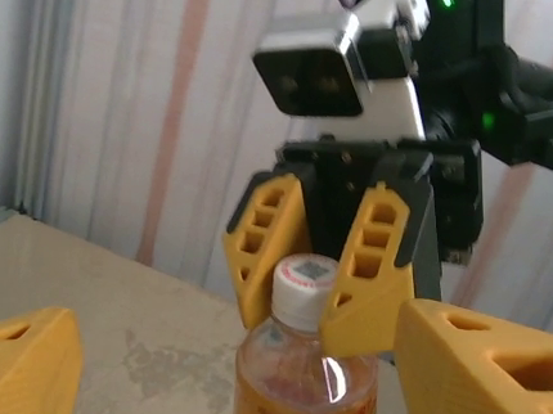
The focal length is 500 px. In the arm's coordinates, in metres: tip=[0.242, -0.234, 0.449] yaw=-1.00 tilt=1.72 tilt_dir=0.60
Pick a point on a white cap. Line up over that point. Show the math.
White cap: pixel (304, 278)
Going straight down, the gripper lands: below the picture
Offset right in the picture ≈ 0.037 m
Offset up in the picture ≈ 0.088 m
Picture right, in the arm's axes = (cos(yaw), sin(yaw)) = (cos(-1.00), sin(-1.00)) = (0.540, -0.841)
Picture up, in the arm's axes = (-sin(yaw), cos(yaw)) = (0.841, 0.540)
Move = offset right × picture right + offset up × picture up = 0.037 × (0.540, -0.841) + 0.088 × (0.841, 0.540) = (0.094, 0.016) m
Target = tip + move = (0.242, -0.234) + (0.094, 0.016) = (0.336, -0.218) m
Length of the move = √(0.094² + 0.016²) = 0.095 m
Lined up already (within 0.02 m)? 0.095 ≥ 0.02, so no
